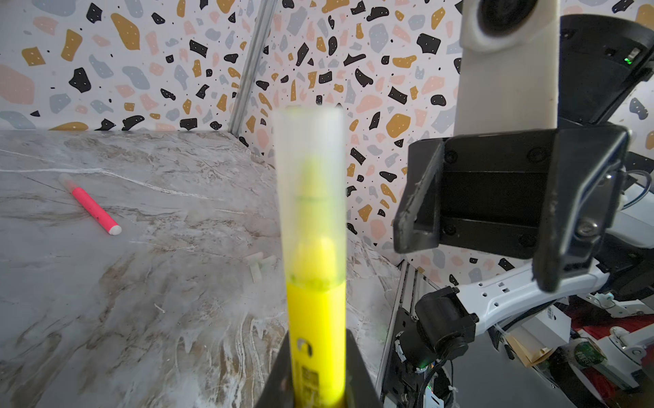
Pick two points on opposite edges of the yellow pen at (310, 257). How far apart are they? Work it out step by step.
True size ≈ 1.5 cm
Endpoints: (283, 257), (346, 257)
Size in pixels = 346 - 283 = 63 px
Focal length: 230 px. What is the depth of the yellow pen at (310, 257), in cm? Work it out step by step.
Depth = focal length × true size / size in pixels = 230 × 1.5 / 63 = 5.5 cm
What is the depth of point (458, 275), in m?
0.685
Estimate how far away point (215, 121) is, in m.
0.766
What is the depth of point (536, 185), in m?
0.124
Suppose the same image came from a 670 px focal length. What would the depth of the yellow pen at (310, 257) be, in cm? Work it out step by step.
Depth = focal length × true size / size in pixels = 670 × 1.5 / 63 = 16.0 cm
